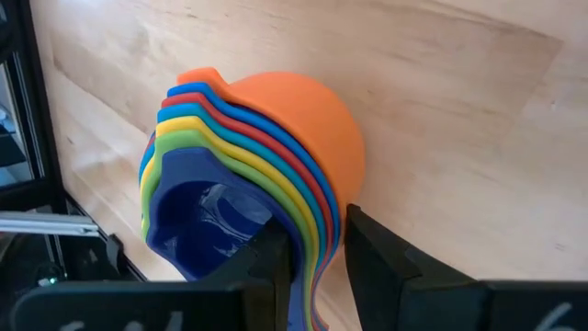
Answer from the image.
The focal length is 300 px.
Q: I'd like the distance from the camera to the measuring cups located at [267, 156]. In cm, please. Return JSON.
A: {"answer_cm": 8.4}
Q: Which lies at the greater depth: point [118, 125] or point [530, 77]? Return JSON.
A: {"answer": "point [118, 125]"}
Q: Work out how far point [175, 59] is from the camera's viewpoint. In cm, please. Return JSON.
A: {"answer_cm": 21.0}
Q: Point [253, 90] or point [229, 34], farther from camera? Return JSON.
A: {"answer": "point [229, 34]"}
